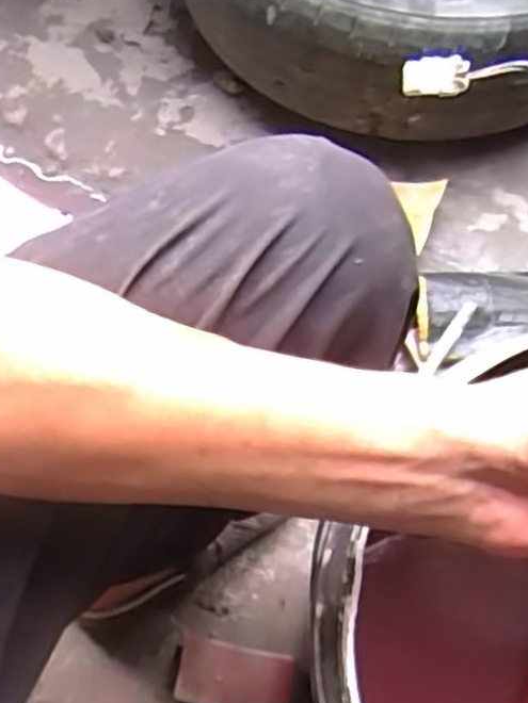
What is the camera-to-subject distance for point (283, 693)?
2.126 ft

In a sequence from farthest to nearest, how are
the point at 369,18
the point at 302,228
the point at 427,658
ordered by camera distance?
the point at 369,18 → the point at 427,658 → the point at 302,228

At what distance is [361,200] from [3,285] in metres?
0.153

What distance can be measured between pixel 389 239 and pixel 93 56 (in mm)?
763

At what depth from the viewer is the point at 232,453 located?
0.278 metres

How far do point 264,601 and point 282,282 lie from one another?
1.512 feet

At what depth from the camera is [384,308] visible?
1.087 feet

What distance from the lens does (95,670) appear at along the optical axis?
2.205 ft

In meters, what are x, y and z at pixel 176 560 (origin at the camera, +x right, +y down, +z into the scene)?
(-0.045, 0.107, 0.394)

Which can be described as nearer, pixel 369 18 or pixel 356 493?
pixel 356 493

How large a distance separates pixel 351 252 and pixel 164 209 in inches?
3.33

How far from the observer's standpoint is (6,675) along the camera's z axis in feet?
1.165

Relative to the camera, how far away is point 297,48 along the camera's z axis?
2.587ft

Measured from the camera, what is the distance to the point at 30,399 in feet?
0.884

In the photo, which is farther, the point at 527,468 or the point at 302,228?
the point at 302,228

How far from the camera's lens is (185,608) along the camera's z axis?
0.691 m

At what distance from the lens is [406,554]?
683 mm

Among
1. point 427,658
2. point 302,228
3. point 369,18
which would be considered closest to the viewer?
point 302,228

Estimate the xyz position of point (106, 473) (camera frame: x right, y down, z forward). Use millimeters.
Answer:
(-59, 45, 281)

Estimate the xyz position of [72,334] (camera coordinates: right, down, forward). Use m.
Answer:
(-0.073, -0.006, 0.282)

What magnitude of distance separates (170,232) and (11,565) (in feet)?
0.543

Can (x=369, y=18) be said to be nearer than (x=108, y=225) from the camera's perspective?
No

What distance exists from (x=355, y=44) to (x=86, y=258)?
54.1cm
